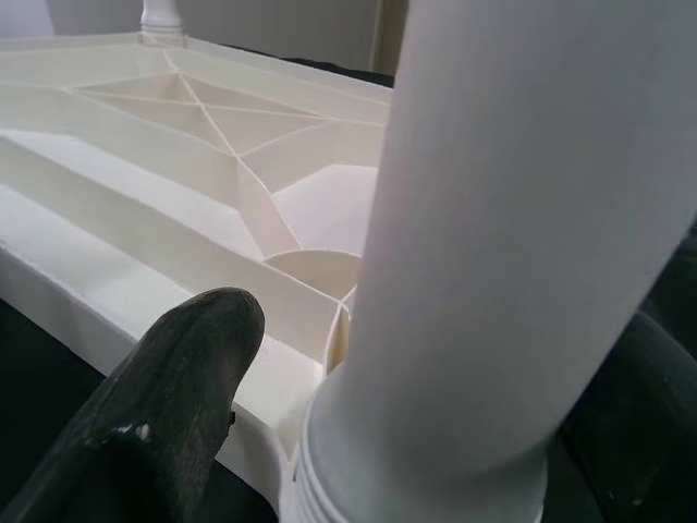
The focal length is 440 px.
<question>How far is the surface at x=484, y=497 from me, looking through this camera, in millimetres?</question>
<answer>66mm</answer>
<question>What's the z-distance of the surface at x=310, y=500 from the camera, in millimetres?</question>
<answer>76mm</answer>
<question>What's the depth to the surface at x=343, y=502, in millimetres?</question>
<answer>70mm</answer>
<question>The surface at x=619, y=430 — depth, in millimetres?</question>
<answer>63mm</answer>
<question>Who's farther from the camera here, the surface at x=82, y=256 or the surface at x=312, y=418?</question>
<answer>the surface at x=82, y=256</answer>
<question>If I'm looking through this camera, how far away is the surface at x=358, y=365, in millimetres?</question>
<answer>66mm</answer>
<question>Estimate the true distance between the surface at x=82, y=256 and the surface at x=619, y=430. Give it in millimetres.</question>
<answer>199mm</answer>
